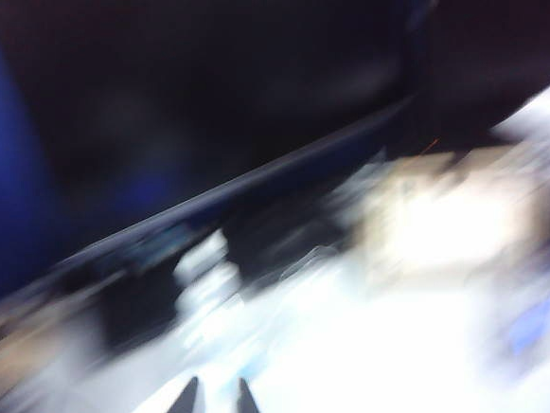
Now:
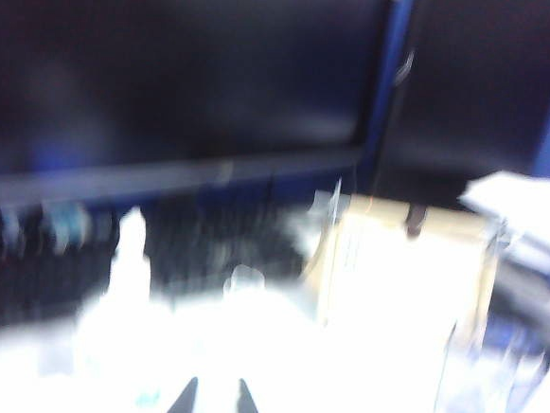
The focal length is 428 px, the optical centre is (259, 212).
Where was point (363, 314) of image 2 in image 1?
[410, 271]
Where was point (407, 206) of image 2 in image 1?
[451, 154]
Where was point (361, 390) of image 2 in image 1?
[415, 337]
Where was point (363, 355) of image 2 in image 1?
[415, 307]
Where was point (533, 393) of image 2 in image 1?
out of view
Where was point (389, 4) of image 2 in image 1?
out of view
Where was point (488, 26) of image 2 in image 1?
out of view
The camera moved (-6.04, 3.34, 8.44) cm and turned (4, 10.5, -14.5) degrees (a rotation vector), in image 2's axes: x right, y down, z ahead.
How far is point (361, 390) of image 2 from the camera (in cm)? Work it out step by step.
Match in image 1: (415, 337)
Lens distortion: small
Without the rotation = (415, 337) rotated by (-4, -10.5, 14.5) degrees = (296, 389)
Disparity in x = 296 - 361 = -65 px
Pixels from centre = 296 - 259 = 37 px
Depth = (focal length * move right - pixels from centre * move ahead) / disparity = (428 * (-6.04) - 37 * 8.44) / (-65) = (-2585.12 - 312.28) / (-65) = -2897.4 / (-65) = 44.6 cm
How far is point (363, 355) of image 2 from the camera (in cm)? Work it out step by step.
Match in image 1: (415, 307)
Lens distortion: small
Without the rotation = (415, 307) rotated by (-4, -10.5, 14.5) degrees = (303, 360)
Disparity in x = 303 - 363 = -60 px
Pixels from centre = 303 - 259 = 44 px
Depth = (focal length * move right - pixels from centre * move ahead) / disparity = (428 * (-6.04) - 44 * 8.44) / (-60) = (-2585.12 - 371.36) / (-60) = -2956.48 / (-60) = 49.3 cm
